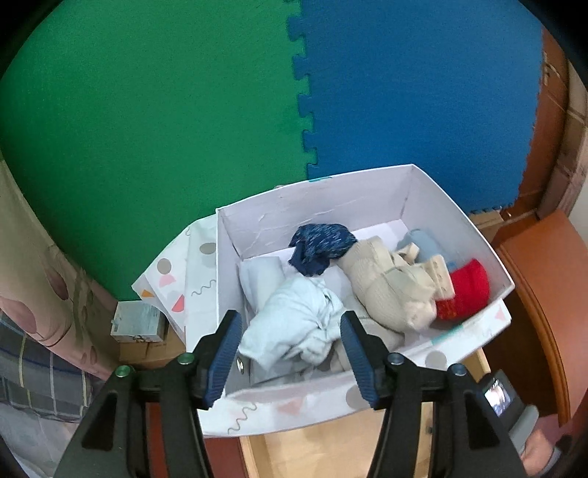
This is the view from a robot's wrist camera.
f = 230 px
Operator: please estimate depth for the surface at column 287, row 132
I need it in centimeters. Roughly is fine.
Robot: 38
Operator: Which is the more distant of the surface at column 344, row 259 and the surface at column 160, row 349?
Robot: surface at column 160, row 349
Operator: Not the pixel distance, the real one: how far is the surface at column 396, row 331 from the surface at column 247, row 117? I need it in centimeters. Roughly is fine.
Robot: 39
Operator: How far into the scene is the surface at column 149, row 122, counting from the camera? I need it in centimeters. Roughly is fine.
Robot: 30
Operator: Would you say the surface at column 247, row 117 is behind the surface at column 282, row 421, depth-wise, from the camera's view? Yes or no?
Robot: yes
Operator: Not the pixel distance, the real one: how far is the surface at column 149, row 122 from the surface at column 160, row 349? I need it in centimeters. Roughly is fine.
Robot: 55
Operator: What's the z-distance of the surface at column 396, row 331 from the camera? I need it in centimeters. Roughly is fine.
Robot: 20
